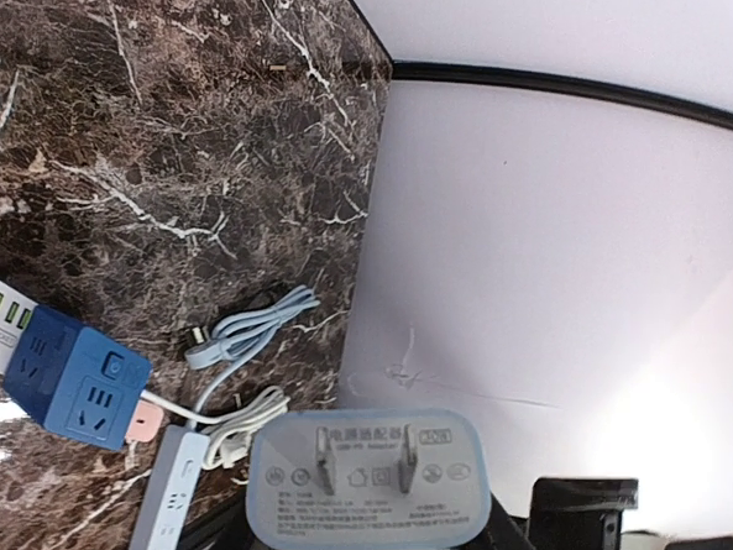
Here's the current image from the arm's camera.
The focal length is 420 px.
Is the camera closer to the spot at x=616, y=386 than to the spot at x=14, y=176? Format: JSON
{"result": false}

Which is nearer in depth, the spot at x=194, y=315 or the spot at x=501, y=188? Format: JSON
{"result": "spot at x=194, y=315"}

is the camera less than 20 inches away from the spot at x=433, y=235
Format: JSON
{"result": false}

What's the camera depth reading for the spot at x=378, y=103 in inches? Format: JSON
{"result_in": 28.1}

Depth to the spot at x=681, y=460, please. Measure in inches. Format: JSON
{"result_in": 24.1}

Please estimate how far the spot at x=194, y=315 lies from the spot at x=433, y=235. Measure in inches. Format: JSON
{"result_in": 20.2}

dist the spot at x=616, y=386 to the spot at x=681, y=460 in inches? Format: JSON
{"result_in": 8.9}

